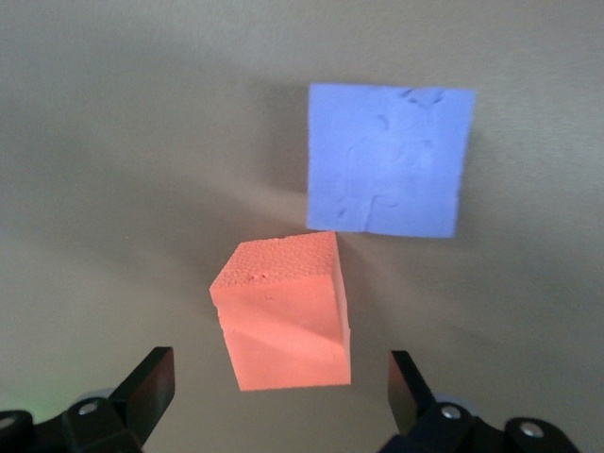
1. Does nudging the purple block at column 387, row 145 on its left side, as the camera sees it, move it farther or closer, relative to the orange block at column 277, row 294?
farther
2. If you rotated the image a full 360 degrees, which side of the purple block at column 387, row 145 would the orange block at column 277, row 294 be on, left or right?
left
